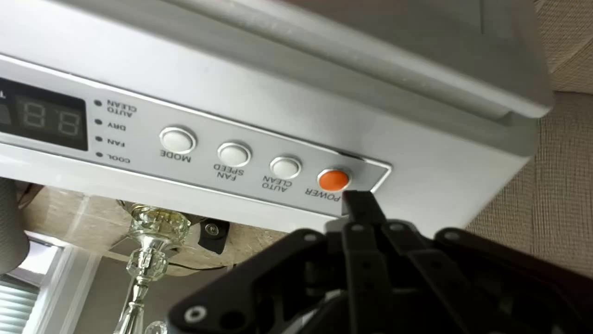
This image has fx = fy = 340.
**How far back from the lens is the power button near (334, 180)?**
6.9 inches

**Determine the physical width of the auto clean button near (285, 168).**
0.6 inches

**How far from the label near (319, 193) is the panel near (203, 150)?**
2.6 inches

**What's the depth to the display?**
5.6 inches

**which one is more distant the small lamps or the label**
the label

